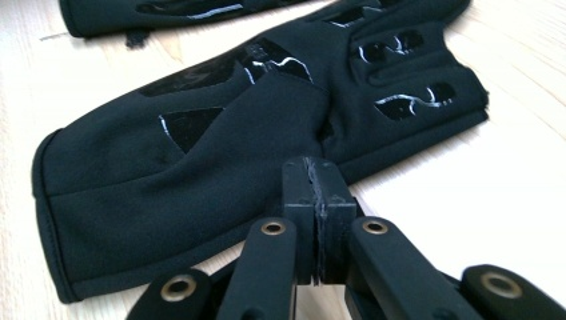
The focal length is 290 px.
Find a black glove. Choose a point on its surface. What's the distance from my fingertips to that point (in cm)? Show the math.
Where the fingertips would meet: pixel (305, 176), depth ≈ 11.2 cm
Black glove: pixel (346, 88), depth ≈ 13.4 cm
Ahead = object depth - fingertip depth = 13.4 - 11.2 = 2.2 cm
Right of the fingertips ≈ 2.1 cm
Down from the fingertips ≈ -3.9 cm
Distance = √(ahead² + right² + down²) = √(2.2² + 2.1² + (-3.9)²) = 4.9 cm
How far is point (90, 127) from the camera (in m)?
0.128
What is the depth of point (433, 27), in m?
0.159
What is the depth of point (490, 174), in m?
0.117
